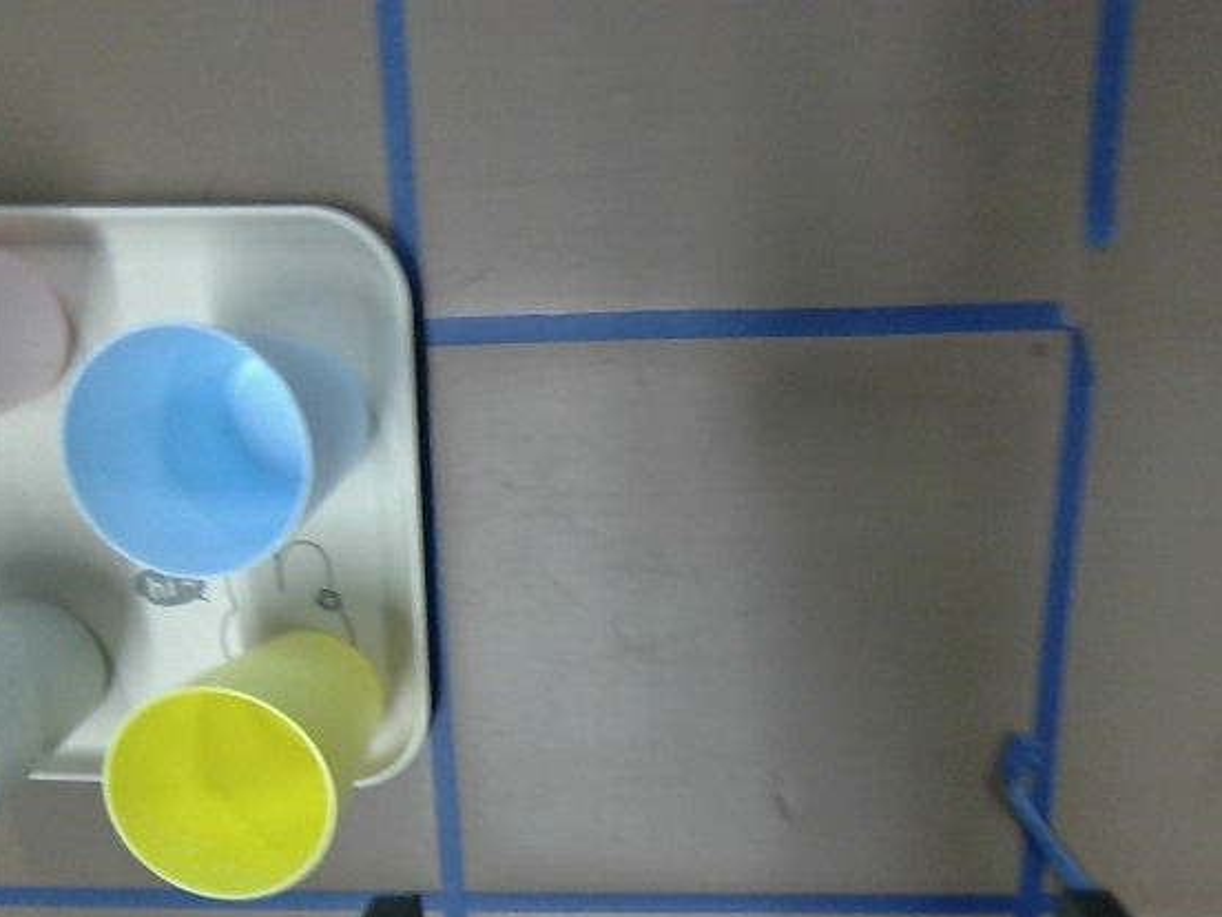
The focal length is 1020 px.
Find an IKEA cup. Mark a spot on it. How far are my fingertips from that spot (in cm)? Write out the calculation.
Where the fingertips would meet: at (744, 903), depth ≈ 16.0 cm
IKEA cup: at (229, 776), depth ≈ 37.9 cm
Forward = object depth - fingertip depth = 37.9 - 16.0 = 21.9 cm
Right of the fingertips ≈ -17.5 cm
Down from the fingertips ≈ 3.3 cm
Straight-line distance = sqrt(forward^2 + right^2 + down^2) = sqrt(21.9^2 + (-17.5)^2 + 3.3^2) = 28.2 cm
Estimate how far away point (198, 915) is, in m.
0.444
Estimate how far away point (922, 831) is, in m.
0.417
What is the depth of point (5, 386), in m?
0.345
